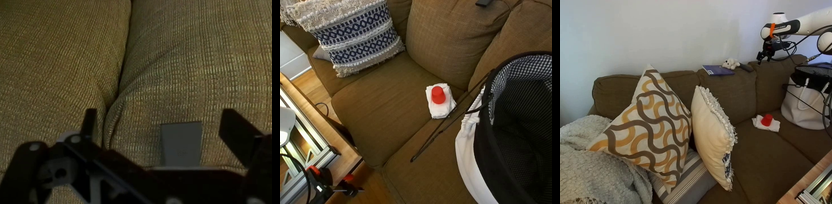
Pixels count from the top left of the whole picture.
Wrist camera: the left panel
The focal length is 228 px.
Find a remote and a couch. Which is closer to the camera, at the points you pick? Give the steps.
Remote: at (182, 143), depth ≈ 27.6 cm
Couch: at (32, 73), depth ≈ 31.7 cm
Comparison: 27.6 < 31.7
Answer: remote
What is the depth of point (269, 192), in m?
0.073
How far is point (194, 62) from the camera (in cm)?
31.8
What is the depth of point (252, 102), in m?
0.283
